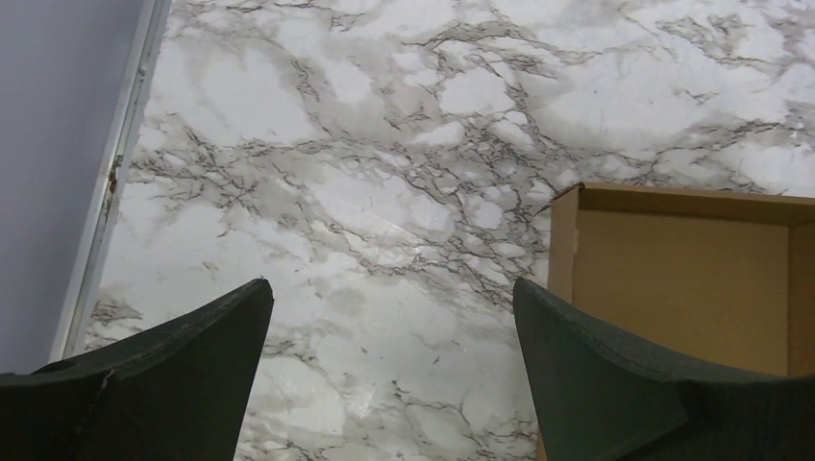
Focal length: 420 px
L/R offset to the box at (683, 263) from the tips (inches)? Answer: right: 8.4 in
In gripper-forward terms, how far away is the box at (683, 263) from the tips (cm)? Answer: 10.2 cm
